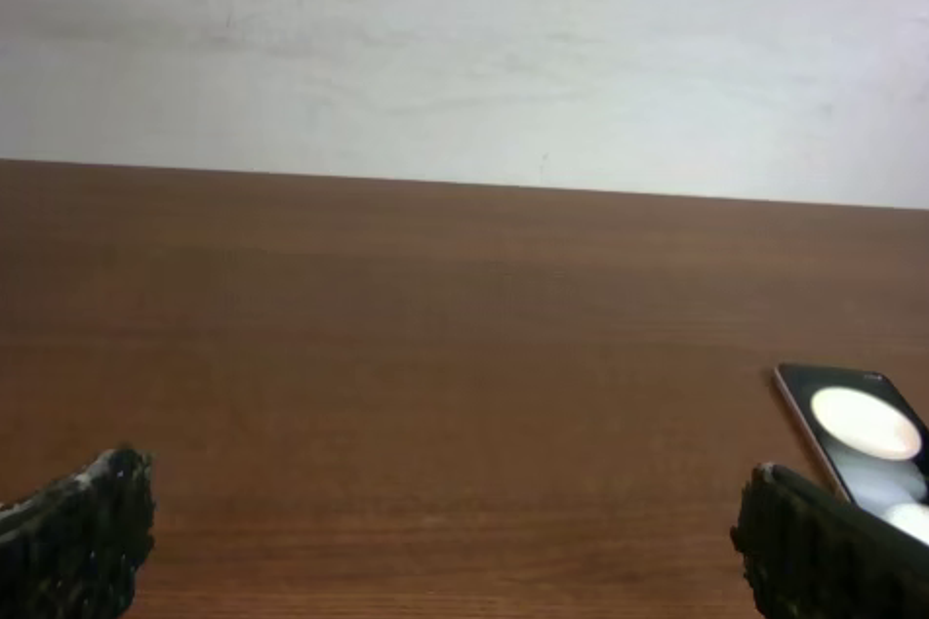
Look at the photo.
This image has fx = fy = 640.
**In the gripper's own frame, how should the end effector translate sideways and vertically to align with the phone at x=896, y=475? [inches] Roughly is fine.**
right 9 in, down 7 in

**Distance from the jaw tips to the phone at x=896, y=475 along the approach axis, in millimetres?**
about 177 mm

